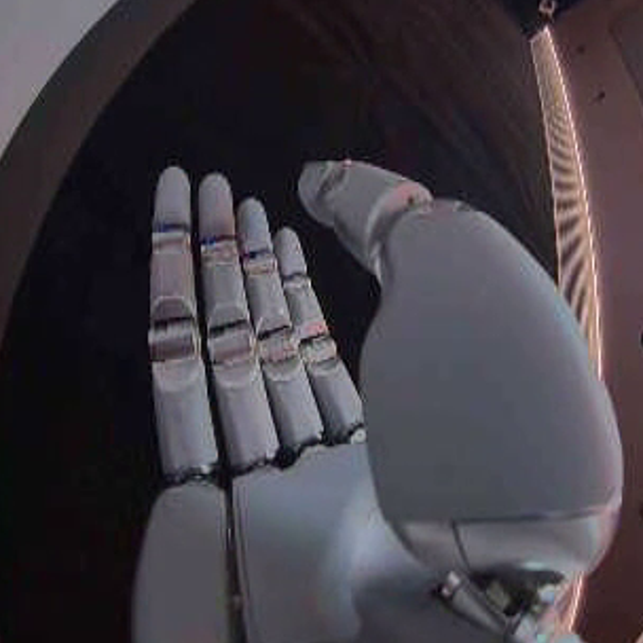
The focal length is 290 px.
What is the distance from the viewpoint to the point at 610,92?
3.658 ft

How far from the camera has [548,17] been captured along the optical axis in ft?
5.148

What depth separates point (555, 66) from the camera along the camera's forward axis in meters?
1.615

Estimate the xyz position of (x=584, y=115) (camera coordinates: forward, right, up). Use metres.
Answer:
(1.359, 2.060, 1.287)

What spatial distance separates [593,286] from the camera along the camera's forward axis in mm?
1282

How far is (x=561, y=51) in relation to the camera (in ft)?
5.000

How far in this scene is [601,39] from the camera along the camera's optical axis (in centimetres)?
110.0

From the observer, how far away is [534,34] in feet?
5.934

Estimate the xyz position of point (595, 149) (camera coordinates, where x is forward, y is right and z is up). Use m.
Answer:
(1.290, 2.003, 0.988)

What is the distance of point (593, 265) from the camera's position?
131.0 cm

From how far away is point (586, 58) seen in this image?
4.183ft
